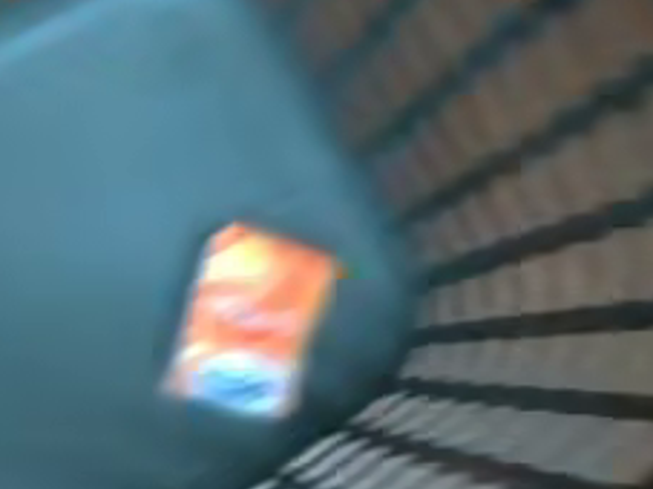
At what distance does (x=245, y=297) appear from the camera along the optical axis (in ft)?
1.349

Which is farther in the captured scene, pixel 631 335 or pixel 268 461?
pixel 268 461

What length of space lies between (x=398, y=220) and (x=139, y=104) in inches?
5.11

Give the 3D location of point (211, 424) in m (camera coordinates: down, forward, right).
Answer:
(0.079, 0.412, -0.051)

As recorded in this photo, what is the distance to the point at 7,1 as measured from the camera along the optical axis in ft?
1.309

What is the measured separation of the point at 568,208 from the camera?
1.039ft

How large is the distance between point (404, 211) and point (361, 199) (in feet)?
0.102

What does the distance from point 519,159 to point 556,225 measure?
26 millimetres

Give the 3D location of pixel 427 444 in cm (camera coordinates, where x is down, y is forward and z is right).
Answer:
(7.1, 33.0, 3.6)

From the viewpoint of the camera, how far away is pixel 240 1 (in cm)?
44.1

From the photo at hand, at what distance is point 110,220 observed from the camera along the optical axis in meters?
0.419

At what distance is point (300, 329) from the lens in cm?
41.7

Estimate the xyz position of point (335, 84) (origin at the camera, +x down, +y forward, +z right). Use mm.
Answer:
(-70, 414, 4)

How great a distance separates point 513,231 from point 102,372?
18.6 cm

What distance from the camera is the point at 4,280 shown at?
0.401 metres

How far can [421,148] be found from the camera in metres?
0.382

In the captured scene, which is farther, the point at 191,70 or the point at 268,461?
the point at 191,70

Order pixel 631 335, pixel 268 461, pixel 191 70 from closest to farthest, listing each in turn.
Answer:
pixel 631 335 → pixel 268 461 → pixel 191 70

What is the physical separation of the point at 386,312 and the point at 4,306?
17.1 centimetres

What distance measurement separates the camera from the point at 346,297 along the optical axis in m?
0.439

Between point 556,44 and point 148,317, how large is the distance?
219 mm

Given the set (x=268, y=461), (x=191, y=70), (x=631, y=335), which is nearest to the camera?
(x=631, y=335)
